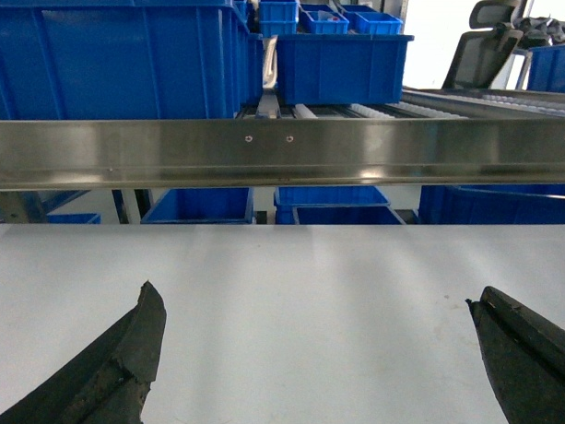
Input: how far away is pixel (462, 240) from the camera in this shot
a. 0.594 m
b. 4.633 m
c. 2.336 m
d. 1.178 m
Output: a
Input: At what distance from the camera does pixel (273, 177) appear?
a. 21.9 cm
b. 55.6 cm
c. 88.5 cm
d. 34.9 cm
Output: b
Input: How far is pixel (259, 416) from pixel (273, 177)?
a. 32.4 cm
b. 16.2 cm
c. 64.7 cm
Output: a
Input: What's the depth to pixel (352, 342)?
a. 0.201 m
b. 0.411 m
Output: b
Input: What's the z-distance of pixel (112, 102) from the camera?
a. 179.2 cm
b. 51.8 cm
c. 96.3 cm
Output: b
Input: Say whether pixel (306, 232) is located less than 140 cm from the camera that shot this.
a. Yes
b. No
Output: a
